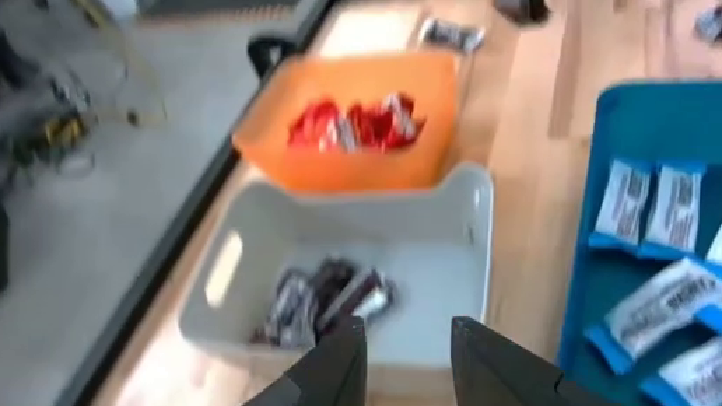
the orange tray at (417,74) left-right offset from the fingertips ... 0.034 meters to the right.
lateral correction for the white bin at (414,235) ... Right.
end effector to the white bin at (414,235) axial ... 0.245 meters.
the orange tray at (417,74) approach-axis distance ahead of gripper ... 0.352 meters.
